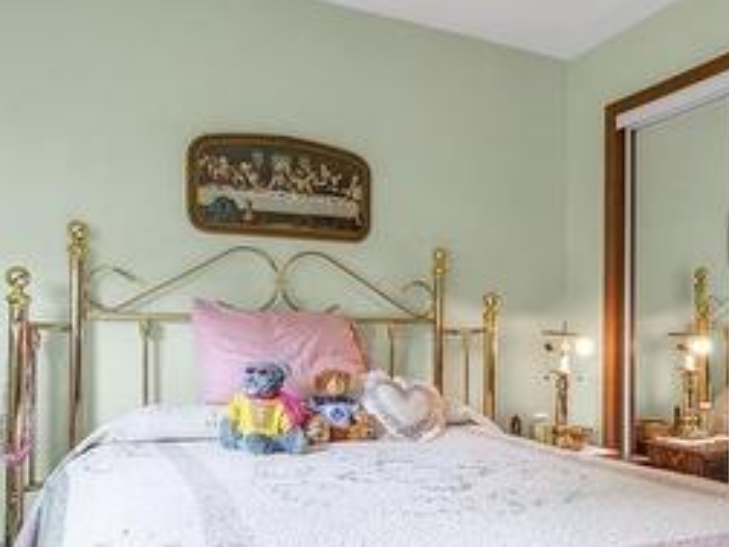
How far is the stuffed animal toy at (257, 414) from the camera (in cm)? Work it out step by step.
Endpoints: (262, 361), (262, 454)
Physical size: about 29.3 cm
Size in the image = 454 - 361 = 93 px
Focal length: about 670 px
Distance from the camera = focal length * physical size / size in the image = 670 * 29.3 / 93 = 211.1 cm
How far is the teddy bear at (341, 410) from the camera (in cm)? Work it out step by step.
Endpoints: (338, 370), (338, 441)
Physical size: about 25.2 cm
Size in the image = 441 - 370 = 71 px
Distance from the camera = focal length * physical size / size in the image = 670 * 25.2 / 71 = 237.8 cm
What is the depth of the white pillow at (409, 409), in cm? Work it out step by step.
Endpoints: (361, 403), (444, 403)
Physical size: about 29.8 cm
Size in the image = 444 - 361 = 83 px
Distance from the camera = focal length * physical size / size in the image = 670 * 29.8 / 83 = 240.6 cm
